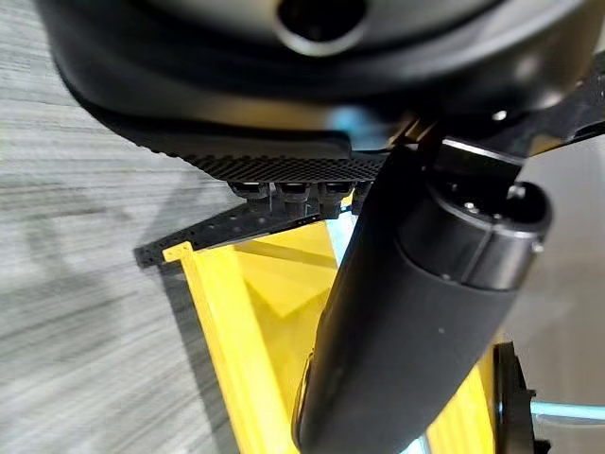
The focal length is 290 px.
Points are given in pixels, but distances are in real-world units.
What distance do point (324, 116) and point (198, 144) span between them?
3.0 centimetres

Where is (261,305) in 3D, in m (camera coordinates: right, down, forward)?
(-0.123, 0.149, 0.620)

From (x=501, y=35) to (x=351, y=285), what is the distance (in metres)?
0.06

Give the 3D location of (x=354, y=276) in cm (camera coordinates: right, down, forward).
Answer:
(1.0, 1.0, 7.3)

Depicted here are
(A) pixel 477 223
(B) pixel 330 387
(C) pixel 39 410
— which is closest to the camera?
(A) pixel 477 223

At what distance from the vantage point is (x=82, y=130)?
1.896 ft

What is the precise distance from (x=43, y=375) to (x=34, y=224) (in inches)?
10.27

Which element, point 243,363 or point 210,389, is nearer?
point 243,363

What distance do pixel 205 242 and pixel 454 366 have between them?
1.616ft

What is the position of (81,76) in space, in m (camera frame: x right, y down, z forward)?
(-0.044, -0.029, 0.052)

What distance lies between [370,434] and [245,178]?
87 millimetres

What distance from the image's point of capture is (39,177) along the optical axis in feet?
1.68

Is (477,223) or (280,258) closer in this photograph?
(477,223)

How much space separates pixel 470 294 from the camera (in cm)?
6.1

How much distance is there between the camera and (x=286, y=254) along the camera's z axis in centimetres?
71.1

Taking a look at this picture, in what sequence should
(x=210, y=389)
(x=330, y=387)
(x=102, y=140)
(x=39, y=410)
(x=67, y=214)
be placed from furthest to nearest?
1. (x=210, y=389)
2. (x=102, y=140)
3. (x=67, y=214)
4. (x=39, y=410)
5. (x=330, y=387)

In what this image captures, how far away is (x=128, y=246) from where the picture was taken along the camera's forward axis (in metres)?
0.61

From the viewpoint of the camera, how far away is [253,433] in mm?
555

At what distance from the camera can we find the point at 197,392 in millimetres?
680

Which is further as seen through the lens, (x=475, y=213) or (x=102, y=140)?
(x=102, y=140)

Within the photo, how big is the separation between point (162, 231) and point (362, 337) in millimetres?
712

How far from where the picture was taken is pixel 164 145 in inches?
2.64

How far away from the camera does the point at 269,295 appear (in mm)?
645
